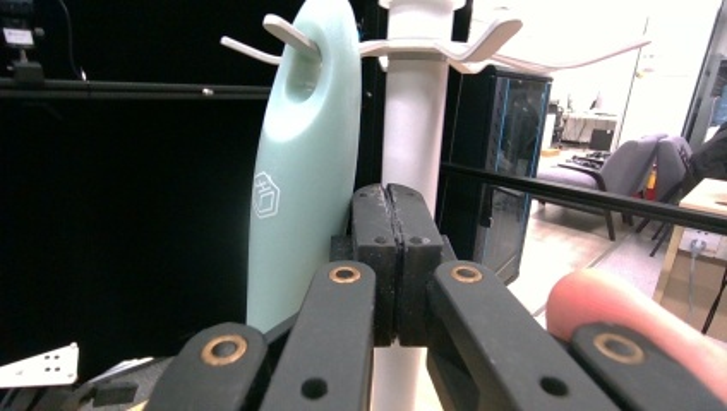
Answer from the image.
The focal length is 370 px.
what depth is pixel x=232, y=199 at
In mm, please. 1192 millimetres
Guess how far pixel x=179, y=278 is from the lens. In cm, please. 115.1 centimetres
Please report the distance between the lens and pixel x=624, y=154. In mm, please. 2889 millimetres
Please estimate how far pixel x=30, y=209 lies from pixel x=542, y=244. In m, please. 2.827 metres
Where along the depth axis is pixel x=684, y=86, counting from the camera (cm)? 372.5 centimetres
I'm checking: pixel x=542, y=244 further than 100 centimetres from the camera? yes
